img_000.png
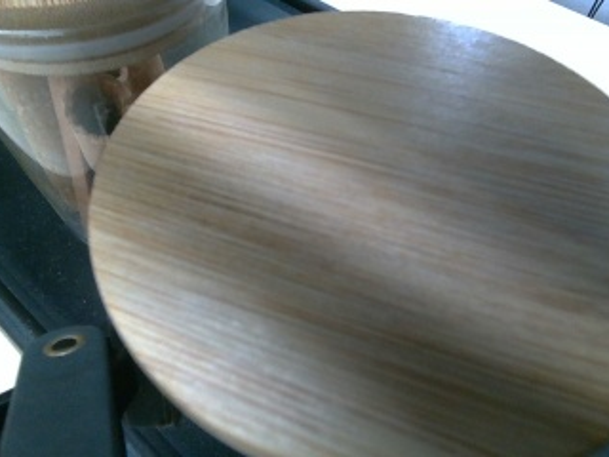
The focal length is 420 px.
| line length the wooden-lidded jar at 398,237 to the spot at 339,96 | 0.021 metres |
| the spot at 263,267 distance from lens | 0.041 metres |
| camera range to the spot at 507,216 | 0.042 metres |
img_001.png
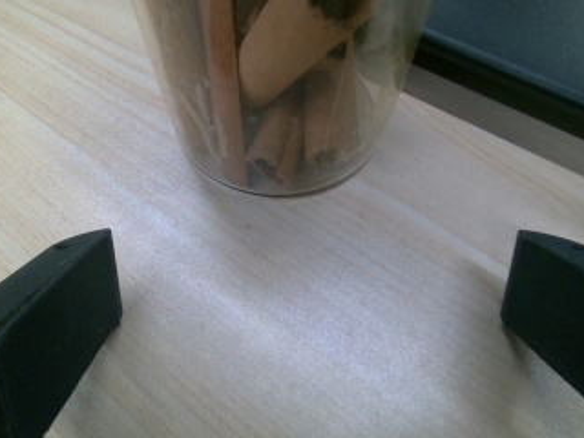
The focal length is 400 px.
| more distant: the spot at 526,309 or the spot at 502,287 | The spot at 502,287 |
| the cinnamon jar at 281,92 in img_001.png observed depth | 0.080 metres |
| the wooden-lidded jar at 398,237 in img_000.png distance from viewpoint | 0.041 metres |
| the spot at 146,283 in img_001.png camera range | 0.098 metres |
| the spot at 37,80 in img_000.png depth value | 0.086 metres |
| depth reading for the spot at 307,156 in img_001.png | 0.098 metres |
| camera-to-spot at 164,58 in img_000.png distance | 0.091 metres |
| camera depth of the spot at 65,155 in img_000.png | 0.108 metres |
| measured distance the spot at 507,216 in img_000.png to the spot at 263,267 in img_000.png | 0.025 metres |
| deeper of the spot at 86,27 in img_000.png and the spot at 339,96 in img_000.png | The spot at 86,27 in img_000.png |
